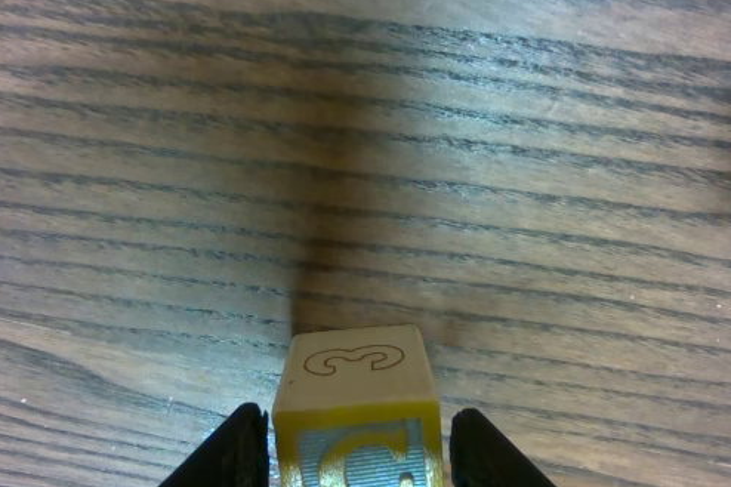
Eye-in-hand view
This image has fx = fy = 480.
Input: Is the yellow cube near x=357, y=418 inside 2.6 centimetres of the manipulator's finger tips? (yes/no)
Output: Yes
